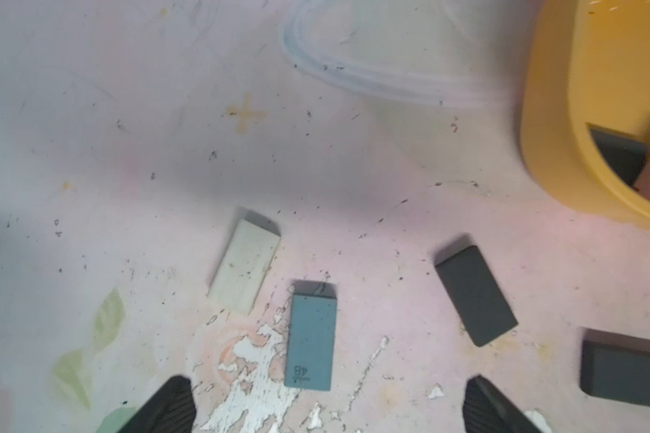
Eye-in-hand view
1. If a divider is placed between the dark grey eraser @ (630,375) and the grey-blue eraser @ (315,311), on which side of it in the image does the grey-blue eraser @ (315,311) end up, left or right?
left
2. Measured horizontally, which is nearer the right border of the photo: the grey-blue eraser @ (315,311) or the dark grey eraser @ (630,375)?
the dark grey eraser
